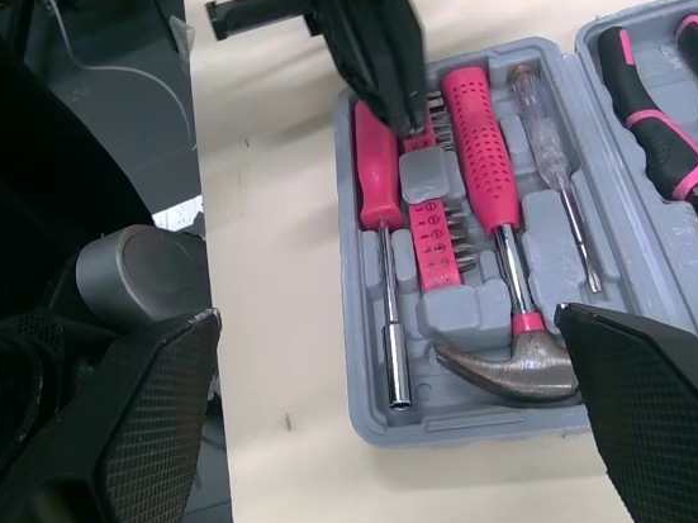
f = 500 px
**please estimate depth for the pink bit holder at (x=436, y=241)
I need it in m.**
0.219

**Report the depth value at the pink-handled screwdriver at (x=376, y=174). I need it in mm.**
236

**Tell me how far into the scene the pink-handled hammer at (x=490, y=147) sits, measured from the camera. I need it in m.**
0.232

